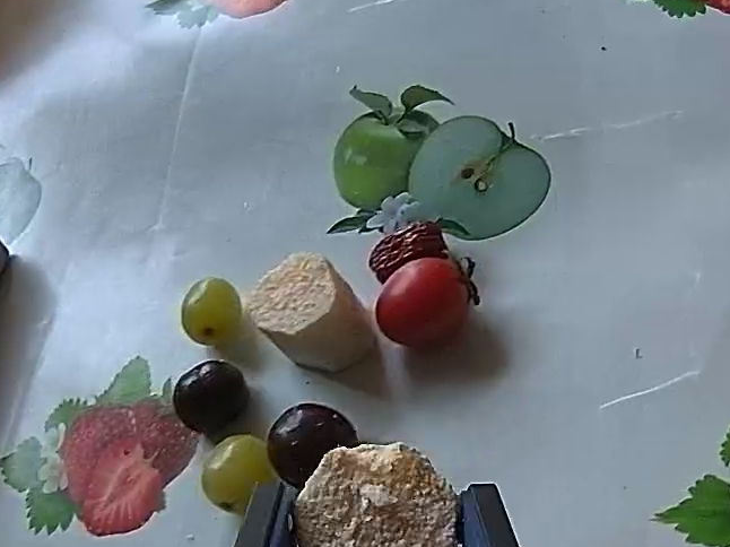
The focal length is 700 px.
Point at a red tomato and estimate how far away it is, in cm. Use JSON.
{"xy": [424, 303], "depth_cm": 23.3}
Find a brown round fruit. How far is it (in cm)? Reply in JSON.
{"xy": [305, 431], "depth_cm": 21.6}
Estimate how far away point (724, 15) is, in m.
0.292
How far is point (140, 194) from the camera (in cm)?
31.9
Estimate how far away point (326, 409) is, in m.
0.223
